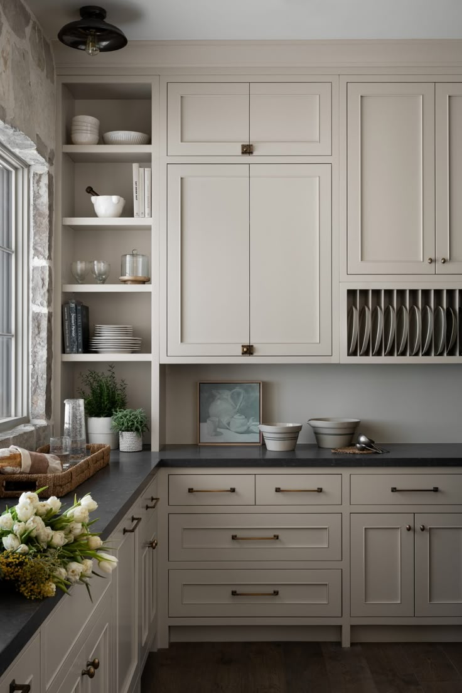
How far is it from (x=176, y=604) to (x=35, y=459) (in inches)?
45.1

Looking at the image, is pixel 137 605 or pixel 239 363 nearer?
pixel 137 605

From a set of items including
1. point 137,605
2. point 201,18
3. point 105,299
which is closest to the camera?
point 137,605

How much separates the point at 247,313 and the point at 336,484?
893 millimetres

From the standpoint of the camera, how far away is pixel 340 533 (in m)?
2.88

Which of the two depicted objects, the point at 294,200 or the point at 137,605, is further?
the point at 294,200

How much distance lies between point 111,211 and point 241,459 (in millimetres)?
1345

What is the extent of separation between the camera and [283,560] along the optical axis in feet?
9.45

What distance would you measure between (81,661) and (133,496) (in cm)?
66

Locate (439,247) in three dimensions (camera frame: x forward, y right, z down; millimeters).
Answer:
(3057, 991, -474)

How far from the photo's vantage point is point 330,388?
3395 mm

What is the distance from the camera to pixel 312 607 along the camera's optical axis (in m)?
2.88

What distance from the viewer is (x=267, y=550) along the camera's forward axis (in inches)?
113

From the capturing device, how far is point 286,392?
3389 millimetres

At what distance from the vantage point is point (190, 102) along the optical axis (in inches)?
121

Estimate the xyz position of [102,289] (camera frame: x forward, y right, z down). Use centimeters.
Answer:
(308, -62, -28)

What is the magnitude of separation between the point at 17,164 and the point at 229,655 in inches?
92.1

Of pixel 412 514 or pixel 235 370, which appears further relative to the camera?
pixel 235 370

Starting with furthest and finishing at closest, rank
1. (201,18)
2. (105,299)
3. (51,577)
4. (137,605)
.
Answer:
(105,299), (201,18), (137,605), (51,577)

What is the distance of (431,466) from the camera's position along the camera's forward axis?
2.88 metres

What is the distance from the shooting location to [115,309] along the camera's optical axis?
11.0 ft

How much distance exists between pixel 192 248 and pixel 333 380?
1.03m

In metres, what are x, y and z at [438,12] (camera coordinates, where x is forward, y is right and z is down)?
(2.76, 0.89, -1.43)
